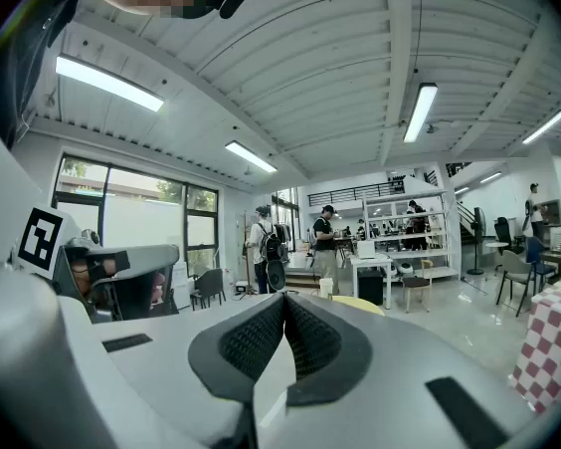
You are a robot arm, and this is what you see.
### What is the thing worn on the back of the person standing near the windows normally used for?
Carrying belongings

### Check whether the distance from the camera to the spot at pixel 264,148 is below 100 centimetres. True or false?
False

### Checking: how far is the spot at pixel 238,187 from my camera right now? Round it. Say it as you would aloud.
Four hundred seven centimetres

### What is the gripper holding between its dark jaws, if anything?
Nothing

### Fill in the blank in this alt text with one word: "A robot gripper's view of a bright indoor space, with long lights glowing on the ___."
Ceiling

